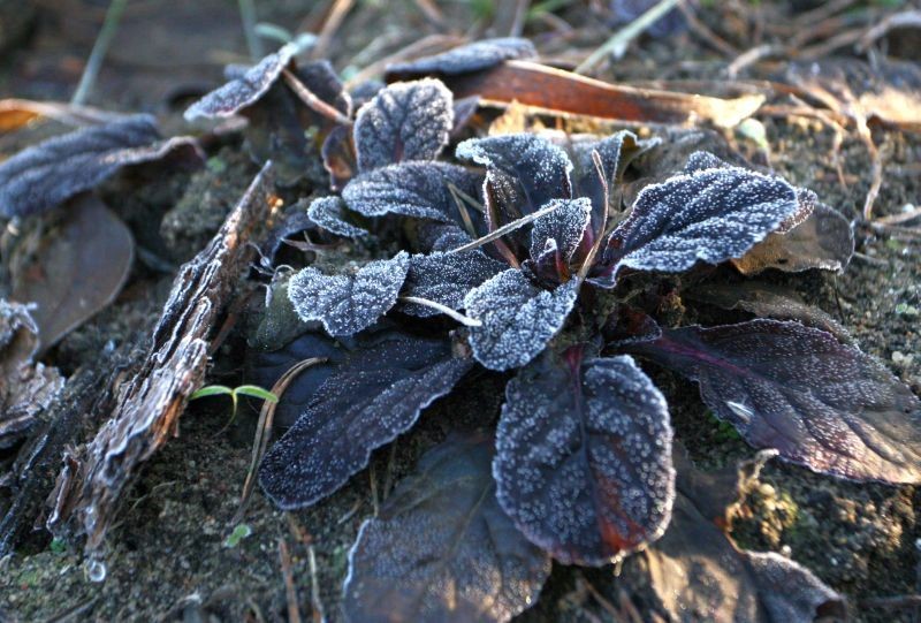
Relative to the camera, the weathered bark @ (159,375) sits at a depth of 10 in.
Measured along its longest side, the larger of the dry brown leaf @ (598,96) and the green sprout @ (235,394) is the dry brown leaf.
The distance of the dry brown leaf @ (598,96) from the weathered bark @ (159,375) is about 5 in.
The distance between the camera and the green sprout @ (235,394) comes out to 10 in.
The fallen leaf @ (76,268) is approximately 1 in in width.
